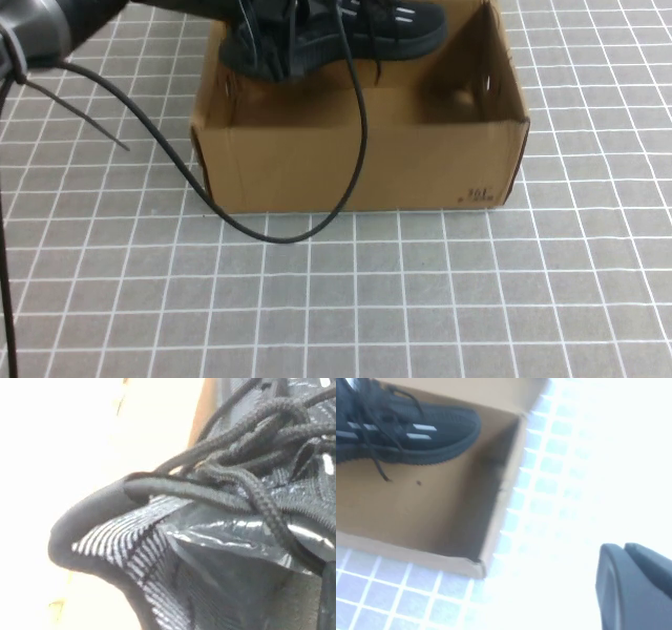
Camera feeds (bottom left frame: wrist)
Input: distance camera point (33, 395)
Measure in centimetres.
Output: Point (33, 395) sits about 44.2 centimetres away.
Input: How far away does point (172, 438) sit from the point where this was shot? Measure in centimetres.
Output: About 29.7 centimetres from the camera.
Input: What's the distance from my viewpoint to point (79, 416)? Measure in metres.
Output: 0.469 metres.
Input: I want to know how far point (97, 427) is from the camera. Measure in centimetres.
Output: Point (97, 427) sits about 47.8 centimetres away.
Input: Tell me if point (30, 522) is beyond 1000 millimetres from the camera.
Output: No
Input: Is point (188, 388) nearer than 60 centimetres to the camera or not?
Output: Yes
